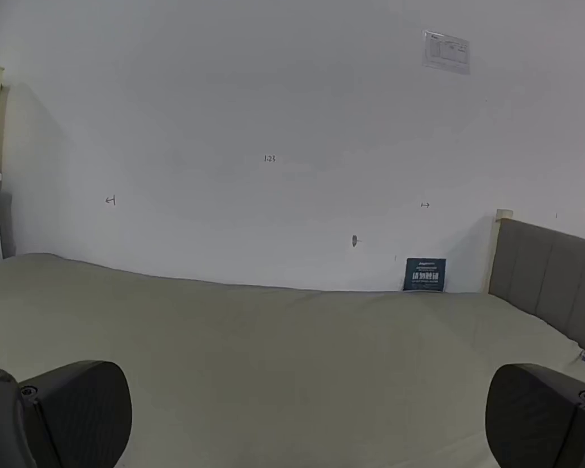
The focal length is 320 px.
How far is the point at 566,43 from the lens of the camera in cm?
100.5

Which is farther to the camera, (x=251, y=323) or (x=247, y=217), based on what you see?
(x=247, y=217)

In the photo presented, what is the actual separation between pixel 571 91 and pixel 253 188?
159.7cm

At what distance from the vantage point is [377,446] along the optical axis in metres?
0.436

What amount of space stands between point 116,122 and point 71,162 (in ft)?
0.916

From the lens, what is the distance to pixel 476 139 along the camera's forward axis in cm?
111.2

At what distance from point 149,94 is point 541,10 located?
1870mm

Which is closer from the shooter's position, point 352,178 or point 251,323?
point 251,323

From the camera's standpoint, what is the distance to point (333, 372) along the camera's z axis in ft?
2.133

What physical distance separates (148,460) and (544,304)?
3.514 ft

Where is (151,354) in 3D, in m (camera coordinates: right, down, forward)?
(-0.315, 0.271, 0.646)

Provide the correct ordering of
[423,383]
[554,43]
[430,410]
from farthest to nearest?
[554,43] → [423,383] → [430,410]

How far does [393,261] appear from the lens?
1.201 m

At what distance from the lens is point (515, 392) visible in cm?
6.8

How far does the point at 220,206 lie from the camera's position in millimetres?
1162

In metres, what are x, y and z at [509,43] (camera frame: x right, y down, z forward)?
(0.957, -0.833, 1.026)

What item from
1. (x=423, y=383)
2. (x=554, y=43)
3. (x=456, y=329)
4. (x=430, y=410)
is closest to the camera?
(x=430, y=410)

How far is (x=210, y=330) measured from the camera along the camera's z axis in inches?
31.31

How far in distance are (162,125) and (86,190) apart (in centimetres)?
43.4

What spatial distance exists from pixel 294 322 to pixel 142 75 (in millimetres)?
1070

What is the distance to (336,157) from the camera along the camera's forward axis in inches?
44.50

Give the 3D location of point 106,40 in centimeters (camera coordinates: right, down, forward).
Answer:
(-80.2, -78.8, 103.9)
